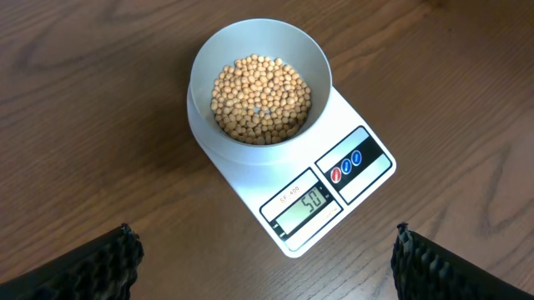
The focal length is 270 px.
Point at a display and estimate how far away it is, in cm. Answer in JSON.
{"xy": [310, 202], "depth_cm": 27.0}
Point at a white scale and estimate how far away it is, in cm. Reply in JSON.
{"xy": [303, 180], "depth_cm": 27.3}
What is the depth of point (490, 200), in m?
0.295
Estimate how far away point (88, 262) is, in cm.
7.1
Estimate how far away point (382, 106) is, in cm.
31.8
